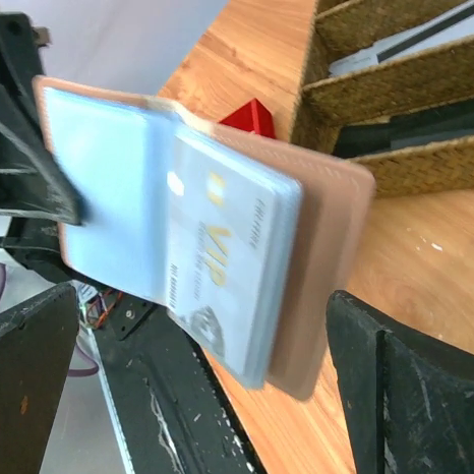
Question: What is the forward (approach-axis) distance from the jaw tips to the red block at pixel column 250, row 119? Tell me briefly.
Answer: Looks like 333 mm.

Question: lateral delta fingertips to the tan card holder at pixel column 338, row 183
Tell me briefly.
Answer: 42 mm to the right or so.

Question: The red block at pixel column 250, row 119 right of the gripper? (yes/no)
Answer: yes

